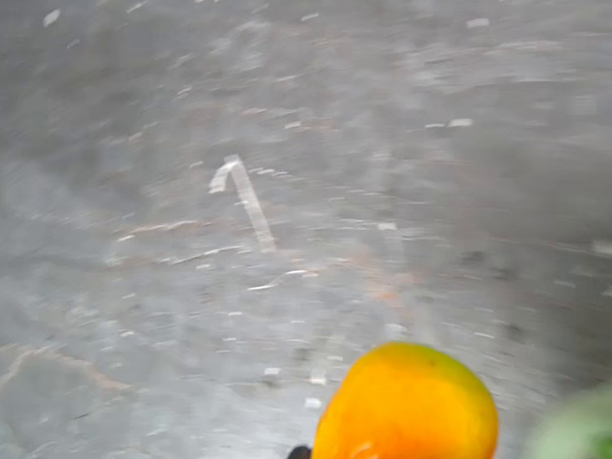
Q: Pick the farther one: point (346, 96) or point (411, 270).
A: point (346, 96)
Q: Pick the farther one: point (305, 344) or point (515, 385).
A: point (305, 344)
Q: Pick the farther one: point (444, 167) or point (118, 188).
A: point (118, 188)
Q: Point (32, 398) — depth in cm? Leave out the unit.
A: 31.7
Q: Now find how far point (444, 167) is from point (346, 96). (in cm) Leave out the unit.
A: 8.1
